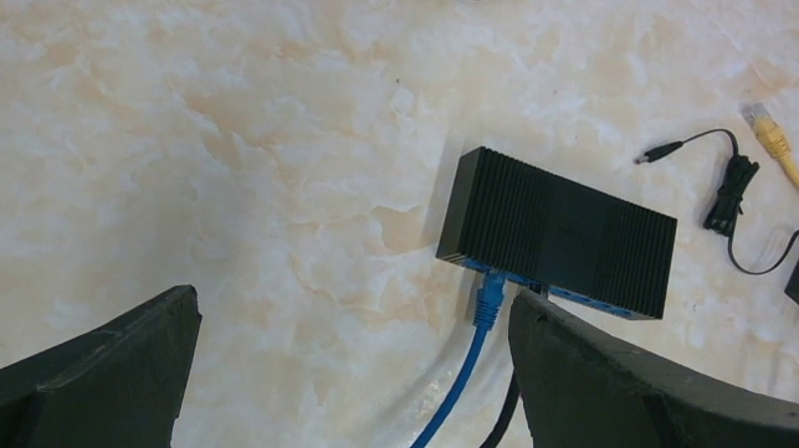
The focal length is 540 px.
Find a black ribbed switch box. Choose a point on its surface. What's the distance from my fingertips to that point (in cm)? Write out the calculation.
Where the fingertips would meet: at (348, 303), depth ~ 14.9 cm
Black ribbed switch box: at (538, 227), depth ~ 30.8 cm
Forward = object depth - fingertip depth = 30.8 - 14.9 = 15.9 cm
Right of the fingertips ~ 10.9 cm
Down from the fingertips ~ -2.2 cm
Distance = sqrt(forward**2 + right**2 + down**2) = sqrt(15.9**2 + 10.9**2 + (-2.2)**2) = 19.4 cm
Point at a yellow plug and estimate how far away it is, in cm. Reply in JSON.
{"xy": [772, 139], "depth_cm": 38.5}
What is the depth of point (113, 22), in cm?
29.4
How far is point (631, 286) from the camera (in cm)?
31.7
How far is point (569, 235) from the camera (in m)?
0.313
